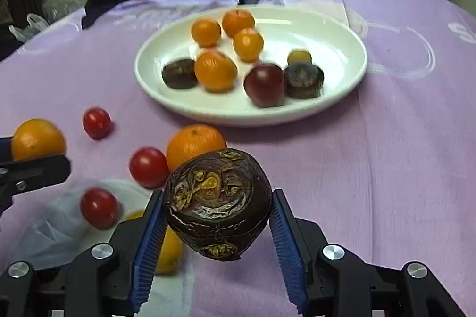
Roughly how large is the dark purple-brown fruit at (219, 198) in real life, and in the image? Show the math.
Real span ≈ 4.4 cm
Endpoints: (184, 242), (253, 156)
Apparent span = sqrt((253 - 184)^2 + (242 - 156)^2) = 110 px
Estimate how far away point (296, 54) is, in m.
0.293
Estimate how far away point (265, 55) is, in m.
0.341
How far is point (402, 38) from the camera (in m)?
0.332
